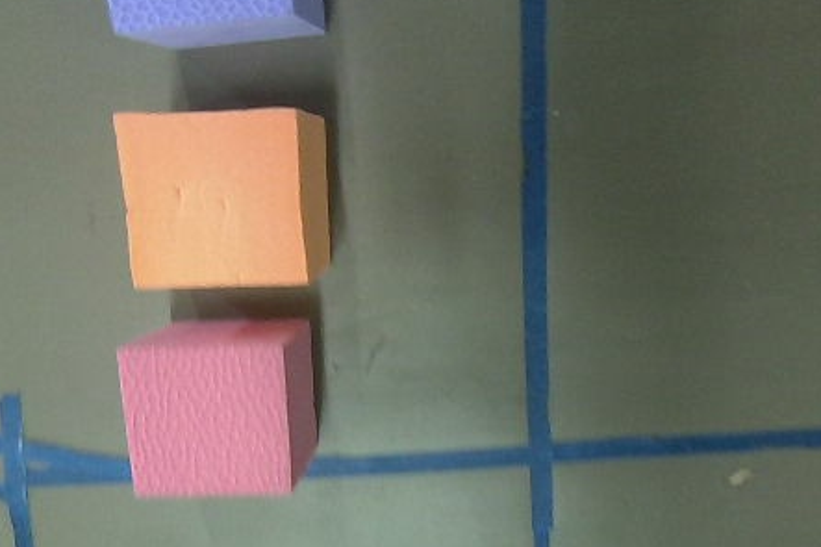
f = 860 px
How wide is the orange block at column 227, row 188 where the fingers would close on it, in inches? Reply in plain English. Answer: Approximately 2.8 inches.
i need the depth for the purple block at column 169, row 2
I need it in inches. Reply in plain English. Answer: 11.0 inches.
